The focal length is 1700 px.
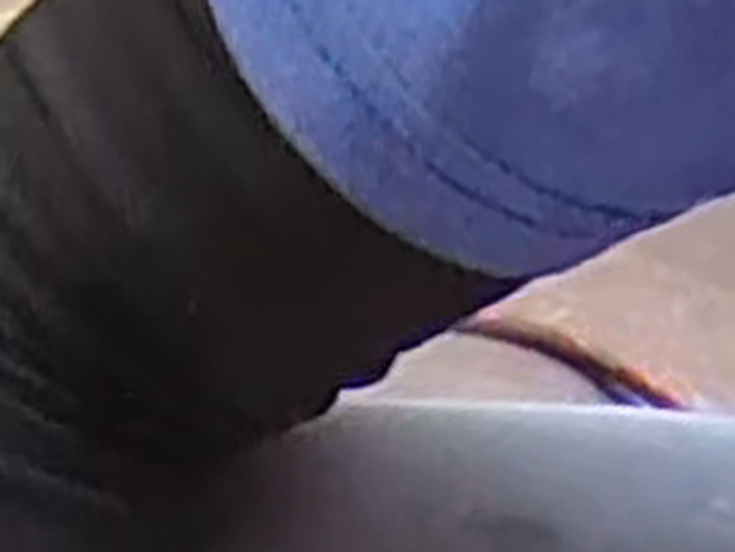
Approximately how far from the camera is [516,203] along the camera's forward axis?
0.21 m

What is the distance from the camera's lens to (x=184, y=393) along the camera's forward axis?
0.25 meters

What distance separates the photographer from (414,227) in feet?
0.71

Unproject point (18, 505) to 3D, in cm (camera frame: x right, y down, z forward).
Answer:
(-5.0, 3.3, 24.3)

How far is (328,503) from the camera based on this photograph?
29.1 cm

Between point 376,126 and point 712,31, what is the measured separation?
0.133 feet

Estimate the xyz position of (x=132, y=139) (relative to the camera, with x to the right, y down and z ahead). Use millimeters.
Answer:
(-31, -18, 226)

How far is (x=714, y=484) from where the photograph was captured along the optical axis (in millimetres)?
347

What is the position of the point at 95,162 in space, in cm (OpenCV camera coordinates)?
(-3.7, -1.5, 22.9)

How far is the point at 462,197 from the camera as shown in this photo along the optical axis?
21.3 cm

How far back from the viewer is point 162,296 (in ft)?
0.77

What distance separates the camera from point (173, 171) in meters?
0.22

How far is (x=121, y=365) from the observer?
0.805 ft
